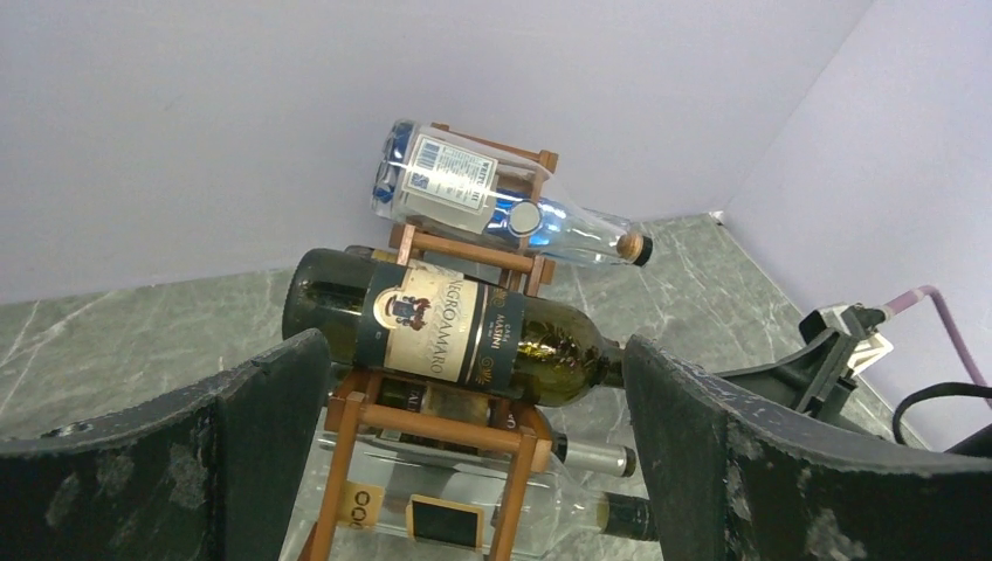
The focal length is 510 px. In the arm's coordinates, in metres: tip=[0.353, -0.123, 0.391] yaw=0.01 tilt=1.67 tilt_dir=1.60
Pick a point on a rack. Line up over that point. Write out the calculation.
Rack: pixel (522, 441)
Where the gripper would land: below the image
Error right in the image ≈ 0.056 m
Error up in the image ≈ 0.048 m
Image right, in the arm's axes = (cos(yaw), sin(yaw)) = (cos(0.01), sin(0.01)) = (1.000, 0.010)
Image up, in the arm's axes = (-sin(yaw), cos(yaw)) = (-0.010, 1.000)
Move = error right × image right + error up × image up = 0.056 × (1.000, 0.010) + 0.048 × (-0.010, 1.000) = (0.056, 0.049) m
Target = tip + move = (0.353, -0.123) + (0.056, 0.049) = (0.409, -0.074) m
Length of the move = √(0.056² + 0.049²) = 0.074 m
Lined up before moving (within 0.02 m)? 0.074 ≥ 0.02, so no
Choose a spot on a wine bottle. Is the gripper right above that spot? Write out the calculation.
Wine bottle: pixel (453, 184)
Where the gripper would land: below the image
Error right in the image ≈ -0.002 m
Error up in the image ≈ 0.250 m
Image right, in the arm's axes = (cos(yaw), sin(yaw)) = (cos(0.01), sin(0.01)) = (1.000, 0.010)
Image up, in the arm's axes = (-sin(yaw), cos(yaw)) = (-0.010, 1.000)
Move = error right × image right + error up × image up = -0.002 × (1.000, 0.010) + 0.250 × (-0.010, 1.000) = (-0.005, 0.250) m
Target = tip + move = (0.353, -0.123) + (-0.005, 0.250) = (0.348, 0.127) m
Length of the move = √((-0.005)² + 0.250²) = 0.250 m
Lined up (within 0.02 m)? 0.250 ≥ 0.02, so no
